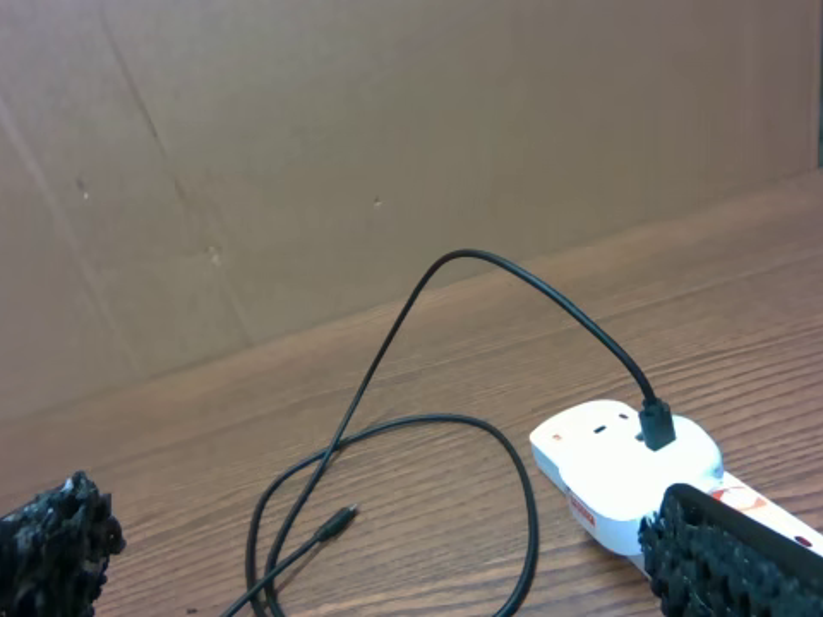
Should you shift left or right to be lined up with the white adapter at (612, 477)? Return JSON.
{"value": "right"}
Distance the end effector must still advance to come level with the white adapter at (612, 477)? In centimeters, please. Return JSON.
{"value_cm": 13.3}
